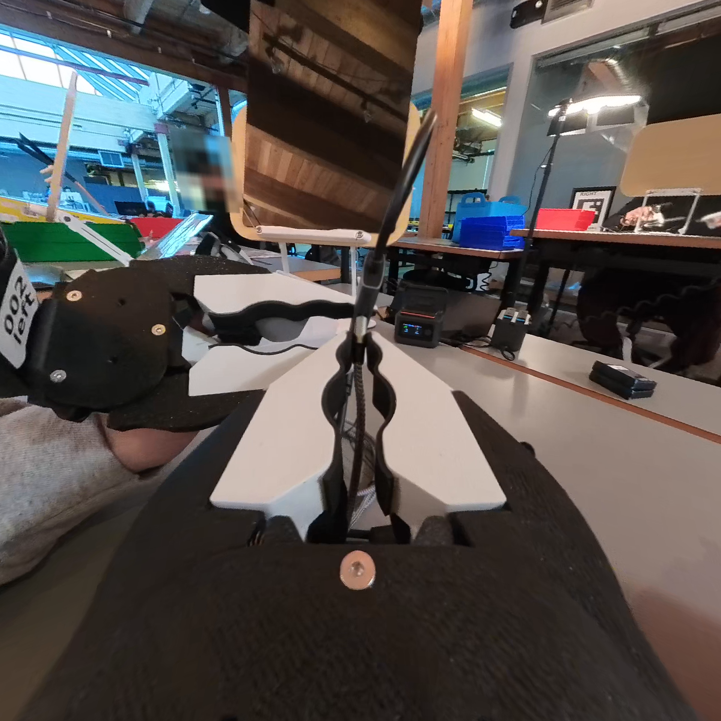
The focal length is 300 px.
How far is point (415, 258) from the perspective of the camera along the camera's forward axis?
2.267 m

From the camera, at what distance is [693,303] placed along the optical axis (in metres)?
1.476

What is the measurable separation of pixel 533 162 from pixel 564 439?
4.169 metres

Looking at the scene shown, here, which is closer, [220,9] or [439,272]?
[220,9]

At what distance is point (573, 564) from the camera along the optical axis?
54 millimetres

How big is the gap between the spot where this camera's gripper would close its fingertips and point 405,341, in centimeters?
36.5

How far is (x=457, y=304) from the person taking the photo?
61.0cm

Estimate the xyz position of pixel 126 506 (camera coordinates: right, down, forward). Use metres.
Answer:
(-0.167, 0.104, 0.216)

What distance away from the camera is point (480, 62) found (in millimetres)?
3339

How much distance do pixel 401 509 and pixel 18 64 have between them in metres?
7.547

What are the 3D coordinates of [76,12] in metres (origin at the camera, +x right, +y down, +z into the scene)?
(-3.551, -4.350, 3.786)

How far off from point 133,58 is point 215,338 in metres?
6.633

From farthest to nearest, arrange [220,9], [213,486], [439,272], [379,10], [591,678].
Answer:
[439,272]
[220,9]
[379,10]
[213,486]
[591,678]

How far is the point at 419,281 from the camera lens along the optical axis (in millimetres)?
2623

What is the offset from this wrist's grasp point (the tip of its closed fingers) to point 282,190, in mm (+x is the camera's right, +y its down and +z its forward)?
(-142, -297, 398)

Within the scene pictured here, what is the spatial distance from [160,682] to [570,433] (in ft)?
1.201

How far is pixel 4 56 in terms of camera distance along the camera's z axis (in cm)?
412.2

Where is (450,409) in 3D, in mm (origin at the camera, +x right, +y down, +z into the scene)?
(26, 14, 89)

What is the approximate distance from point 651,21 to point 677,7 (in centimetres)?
15.5

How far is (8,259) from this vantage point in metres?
0.105

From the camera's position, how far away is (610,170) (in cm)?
286.2

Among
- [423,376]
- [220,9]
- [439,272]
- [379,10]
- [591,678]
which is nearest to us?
[591,678]

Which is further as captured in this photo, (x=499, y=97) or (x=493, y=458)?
(x=499, y=97)

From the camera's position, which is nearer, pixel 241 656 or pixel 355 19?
pixel 241 656

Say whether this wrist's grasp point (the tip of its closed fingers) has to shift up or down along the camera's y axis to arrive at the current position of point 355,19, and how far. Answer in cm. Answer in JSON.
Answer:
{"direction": "up", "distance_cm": 53.5}

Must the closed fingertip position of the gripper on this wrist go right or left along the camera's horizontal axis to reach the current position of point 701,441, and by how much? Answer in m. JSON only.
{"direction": "right", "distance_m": 0.346}

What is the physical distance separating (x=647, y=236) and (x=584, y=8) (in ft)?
10.226
